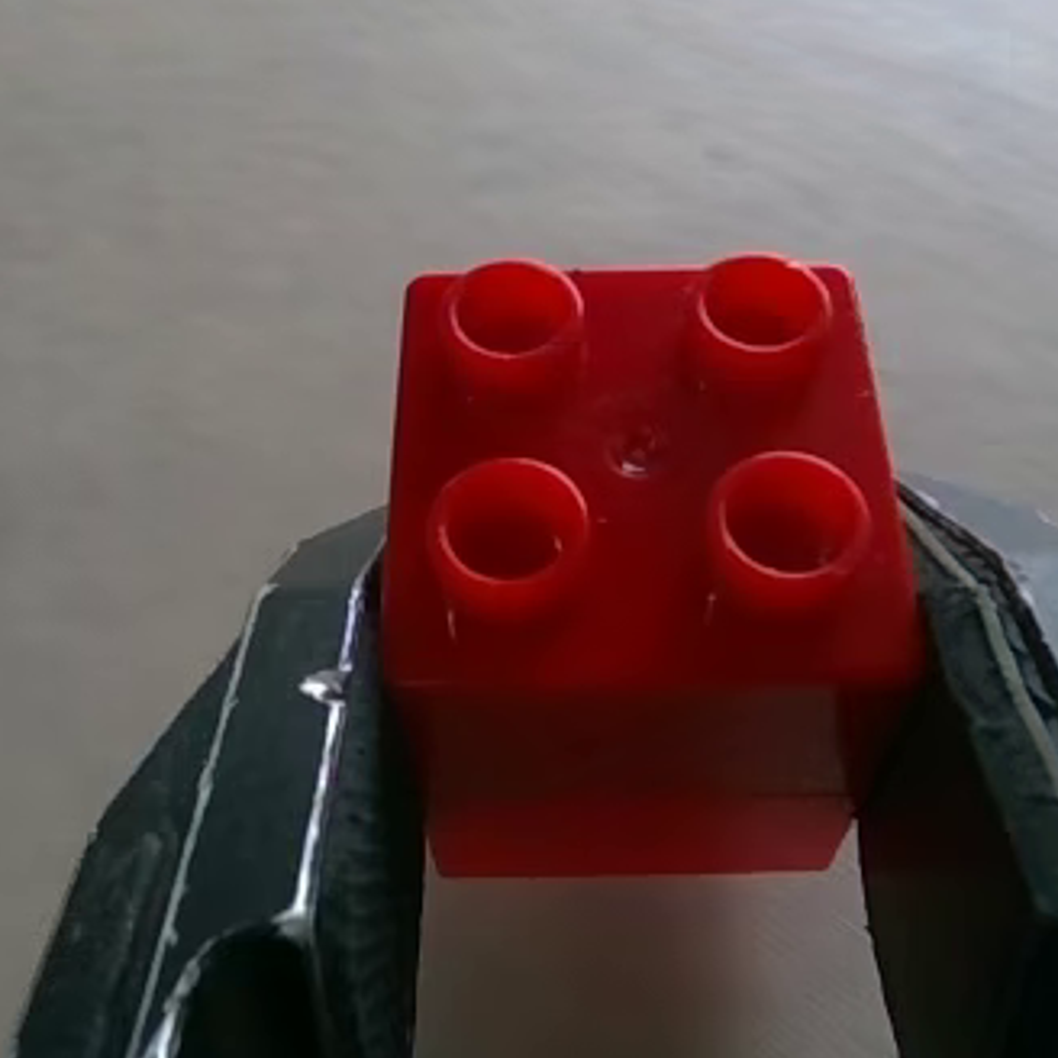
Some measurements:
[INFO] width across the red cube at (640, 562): 30 millimetres
